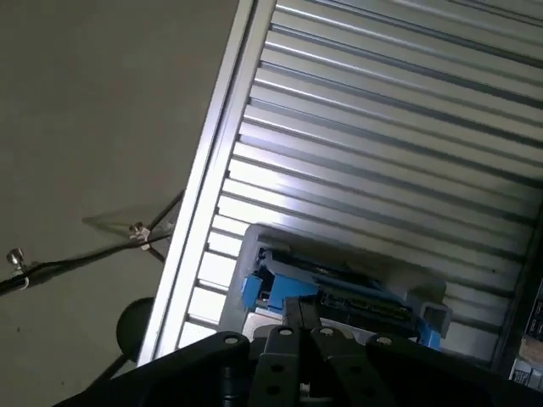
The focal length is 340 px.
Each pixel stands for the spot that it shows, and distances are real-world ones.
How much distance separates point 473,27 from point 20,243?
1390 mm

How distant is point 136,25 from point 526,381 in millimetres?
1352

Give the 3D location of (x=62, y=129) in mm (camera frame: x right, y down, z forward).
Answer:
(-730, -276, 1163)

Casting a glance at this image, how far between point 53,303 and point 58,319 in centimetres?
5.4

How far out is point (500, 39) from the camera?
34.3cm

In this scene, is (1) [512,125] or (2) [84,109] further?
(2) [84,109]

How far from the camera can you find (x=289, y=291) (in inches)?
7.65

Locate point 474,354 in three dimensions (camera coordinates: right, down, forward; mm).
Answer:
(214, 154, 349)

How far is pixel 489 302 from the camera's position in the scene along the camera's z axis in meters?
0.349

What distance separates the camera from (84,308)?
113.1 cm

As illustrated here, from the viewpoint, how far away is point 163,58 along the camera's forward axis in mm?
1140

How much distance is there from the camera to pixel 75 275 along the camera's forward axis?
44.69 inches

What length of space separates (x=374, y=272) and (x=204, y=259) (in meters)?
0.178

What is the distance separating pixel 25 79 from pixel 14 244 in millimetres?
589

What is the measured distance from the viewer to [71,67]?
3.830 ft

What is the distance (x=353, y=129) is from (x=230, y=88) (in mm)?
135

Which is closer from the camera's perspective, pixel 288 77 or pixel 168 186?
pixel 288 77

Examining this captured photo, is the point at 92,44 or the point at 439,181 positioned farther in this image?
the point at 92,44

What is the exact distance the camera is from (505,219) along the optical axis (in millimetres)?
347

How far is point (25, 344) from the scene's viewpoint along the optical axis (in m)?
1.135

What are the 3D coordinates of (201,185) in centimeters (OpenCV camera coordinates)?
(-7.3, -2.4, 35.1)
